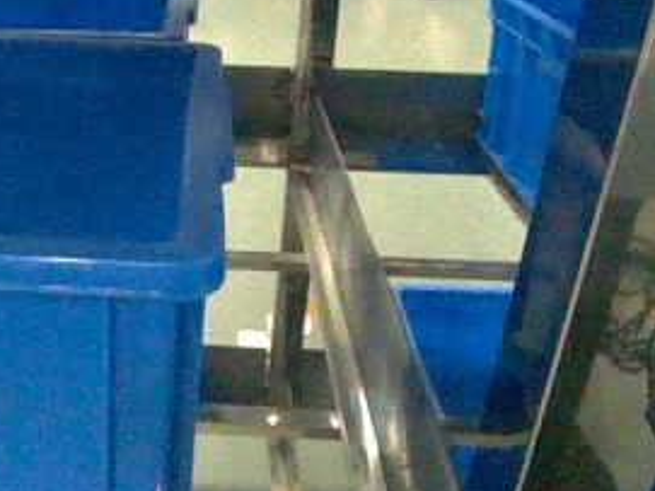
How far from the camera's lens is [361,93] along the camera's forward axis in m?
1.062

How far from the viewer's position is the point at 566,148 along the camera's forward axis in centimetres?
26.4

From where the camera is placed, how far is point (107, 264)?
0.331m

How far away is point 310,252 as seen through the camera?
88.0cm

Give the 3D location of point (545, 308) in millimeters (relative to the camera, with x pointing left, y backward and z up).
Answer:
(-58, -281, -16)

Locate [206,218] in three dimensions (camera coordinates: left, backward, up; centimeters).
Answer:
(4.6, -37.0, 1.0)

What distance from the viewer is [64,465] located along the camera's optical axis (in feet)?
1.260

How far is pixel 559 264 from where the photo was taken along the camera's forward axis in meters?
0.271

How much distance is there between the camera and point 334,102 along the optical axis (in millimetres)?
1057

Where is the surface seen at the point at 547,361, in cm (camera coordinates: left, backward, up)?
(-5.8, -28.2, -3.1)

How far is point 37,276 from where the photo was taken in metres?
0.328

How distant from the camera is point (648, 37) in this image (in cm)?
22.4
